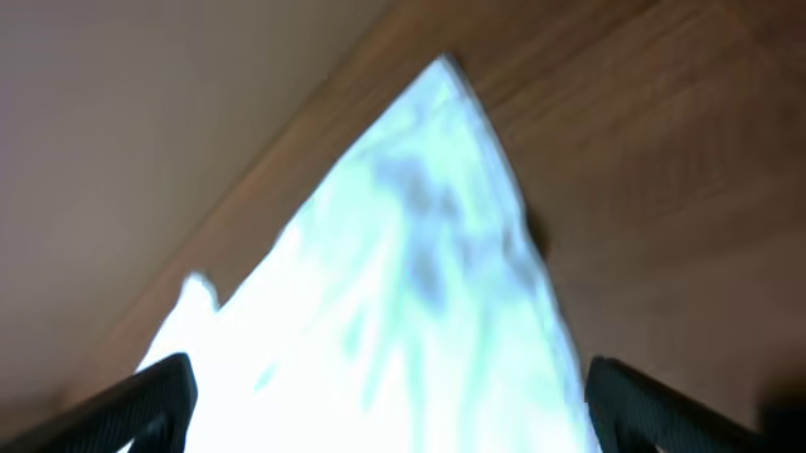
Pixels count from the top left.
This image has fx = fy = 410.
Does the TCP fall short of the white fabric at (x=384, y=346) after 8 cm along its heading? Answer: Yes
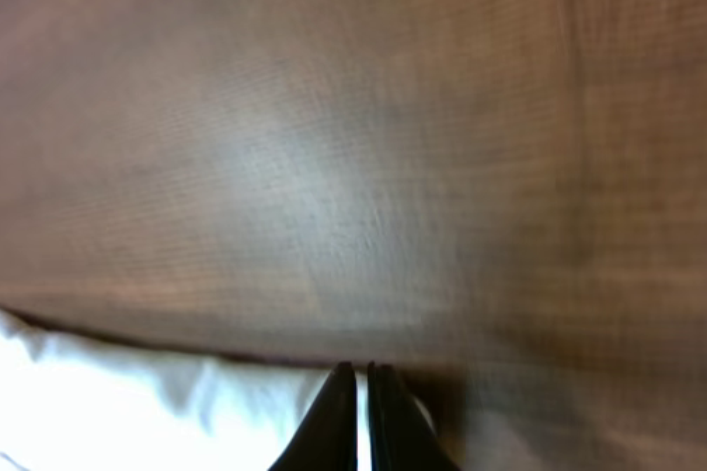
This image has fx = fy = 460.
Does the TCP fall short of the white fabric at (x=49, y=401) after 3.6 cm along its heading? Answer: Yes
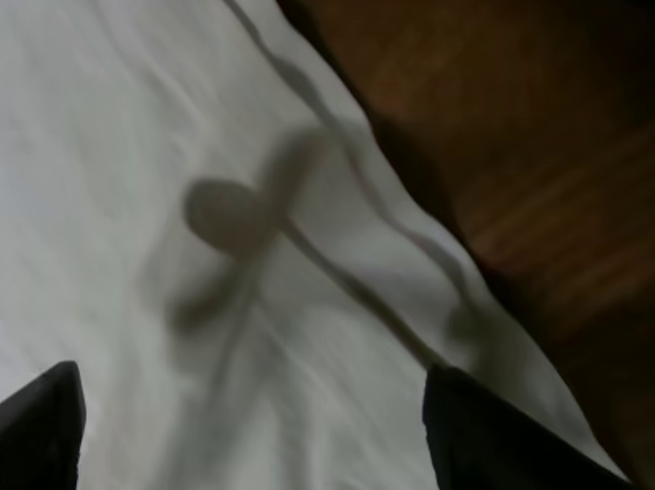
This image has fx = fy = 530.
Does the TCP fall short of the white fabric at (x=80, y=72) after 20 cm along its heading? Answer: No
